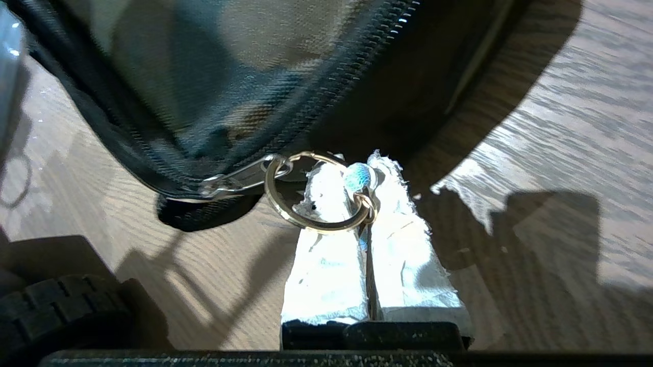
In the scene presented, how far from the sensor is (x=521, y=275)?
228 mm

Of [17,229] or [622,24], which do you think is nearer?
[622,24]

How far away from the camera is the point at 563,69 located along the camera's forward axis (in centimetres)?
21.5

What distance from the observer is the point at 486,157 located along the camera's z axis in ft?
0.760

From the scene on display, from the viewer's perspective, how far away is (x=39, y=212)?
17.96 inches

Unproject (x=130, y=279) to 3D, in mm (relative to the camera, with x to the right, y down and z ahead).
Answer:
(-228, 109, 378)

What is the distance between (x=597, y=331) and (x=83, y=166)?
0.546 meters

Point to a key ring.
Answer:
(316, 204)

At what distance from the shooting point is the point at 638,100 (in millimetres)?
206

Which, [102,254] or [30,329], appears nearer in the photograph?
[30,329]

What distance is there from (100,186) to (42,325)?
177mm

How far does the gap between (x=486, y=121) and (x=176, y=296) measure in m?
0.341

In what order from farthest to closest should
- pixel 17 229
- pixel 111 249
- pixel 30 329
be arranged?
pixel 17 229 > pixel 111 249 > pixel 30 329

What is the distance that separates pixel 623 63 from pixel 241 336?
1.207ft

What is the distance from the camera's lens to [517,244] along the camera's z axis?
0.749ft

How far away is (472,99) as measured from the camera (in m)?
0.233

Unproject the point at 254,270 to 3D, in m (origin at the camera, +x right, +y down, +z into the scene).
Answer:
(-0.070, 0.082, 0.314)

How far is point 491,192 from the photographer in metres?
0.232
